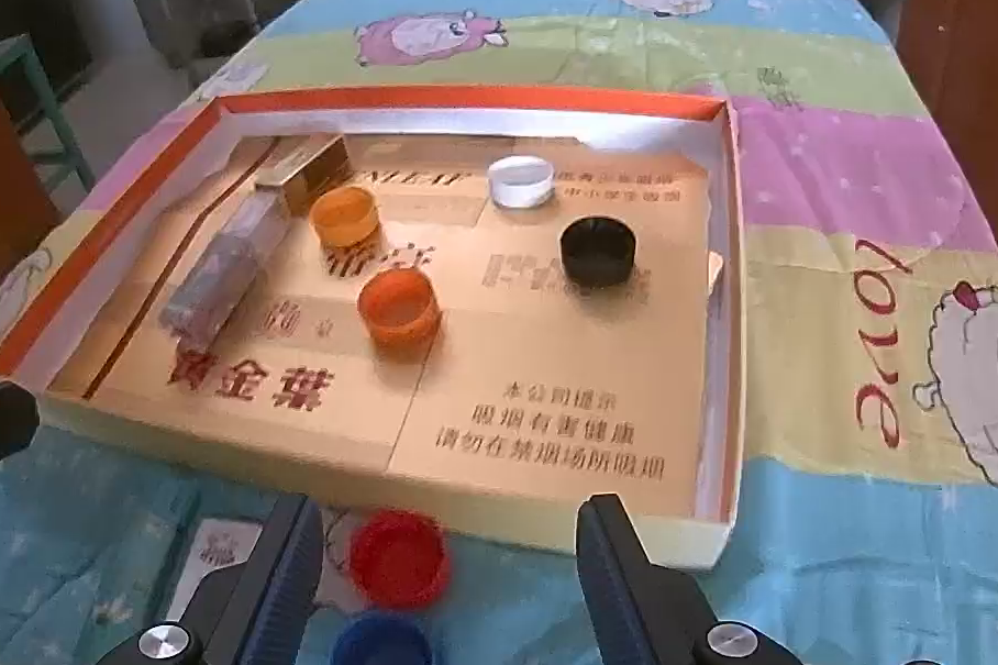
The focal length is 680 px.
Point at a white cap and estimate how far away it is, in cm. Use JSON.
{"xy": [520, 180], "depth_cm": 30.4}
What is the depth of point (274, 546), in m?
0.099
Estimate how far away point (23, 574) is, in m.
0.214
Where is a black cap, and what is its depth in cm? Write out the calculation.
Pixel: (598, 250)
Opposite edges: (561, 253), (635, 253)
Apparent size = 635 - 561 = 74 px
Physical size: about 3.0 cm
Distance from the camera = focal length * physical size / apparent size = 680 * 3.0 / 74 = 27.6 cm
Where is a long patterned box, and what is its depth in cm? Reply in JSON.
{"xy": [225, 273], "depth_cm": 28.4}
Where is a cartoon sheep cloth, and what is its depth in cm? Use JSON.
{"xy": [886, 264], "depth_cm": 26.3}
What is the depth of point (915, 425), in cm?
20.7
